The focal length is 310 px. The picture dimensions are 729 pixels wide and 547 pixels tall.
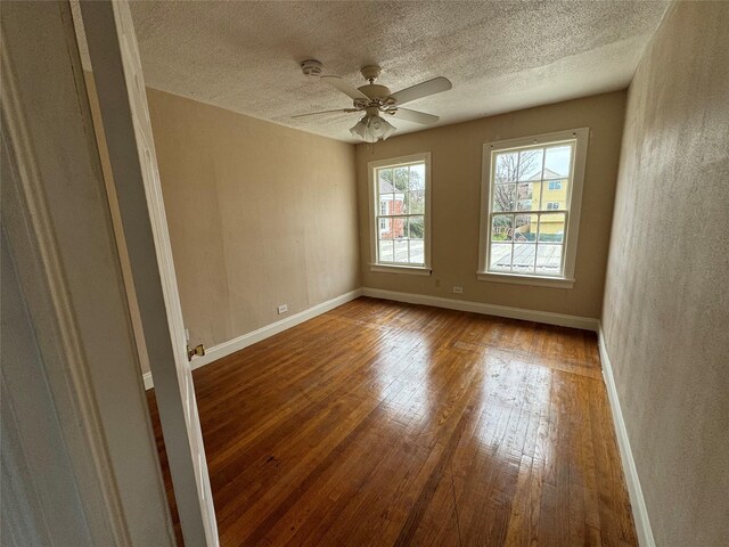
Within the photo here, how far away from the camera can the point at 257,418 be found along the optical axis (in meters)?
2.18

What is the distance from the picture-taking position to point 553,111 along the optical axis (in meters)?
3.33

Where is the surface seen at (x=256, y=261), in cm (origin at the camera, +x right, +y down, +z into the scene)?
(-123, -14, 348)

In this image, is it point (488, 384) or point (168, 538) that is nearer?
point (168, 538)

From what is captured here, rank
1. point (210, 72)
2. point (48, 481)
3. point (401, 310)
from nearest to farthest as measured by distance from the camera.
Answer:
1. point (48, 481)
2. point (210, 72)
3. point (401, 310)

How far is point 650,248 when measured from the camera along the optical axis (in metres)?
1.65

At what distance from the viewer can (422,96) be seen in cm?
215

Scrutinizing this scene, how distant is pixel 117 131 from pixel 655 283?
83.9 inches

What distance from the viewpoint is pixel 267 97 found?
277 centimetres

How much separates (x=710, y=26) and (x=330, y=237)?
3.88m

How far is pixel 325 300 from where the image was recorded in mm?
4535

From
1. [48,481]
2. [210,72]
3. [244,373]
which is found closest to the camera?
[48,481]

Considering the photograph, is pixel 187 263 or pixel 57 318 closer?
pixel 57 318

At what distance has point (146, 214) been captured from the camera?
0.52m

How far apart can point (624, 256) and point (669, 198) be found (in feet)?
3.52

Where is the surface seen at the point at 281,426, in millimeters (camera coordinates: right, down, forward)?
(-565, 1048, 2092)

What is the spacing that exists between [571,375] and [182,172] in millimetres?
3829

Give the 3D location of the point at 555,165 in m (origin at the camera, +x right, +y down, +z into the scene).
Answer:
(2.14, -1.21, 3.43)

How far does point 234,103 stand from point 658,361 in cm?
360

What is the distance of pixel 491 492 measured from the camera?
1562mm

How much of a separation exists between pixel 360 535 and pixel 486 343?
2329 mm

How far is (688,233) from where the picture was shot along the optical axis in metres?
1.18
